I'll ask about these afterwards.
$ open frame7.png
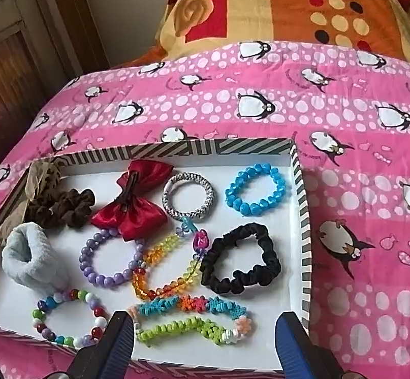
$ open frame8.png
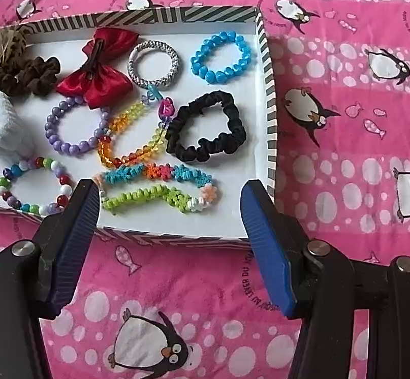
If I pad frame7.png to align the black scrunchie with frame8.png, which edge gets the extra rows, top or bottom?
Bottom

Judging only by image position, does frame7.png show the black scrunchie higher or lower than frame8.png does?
Lower

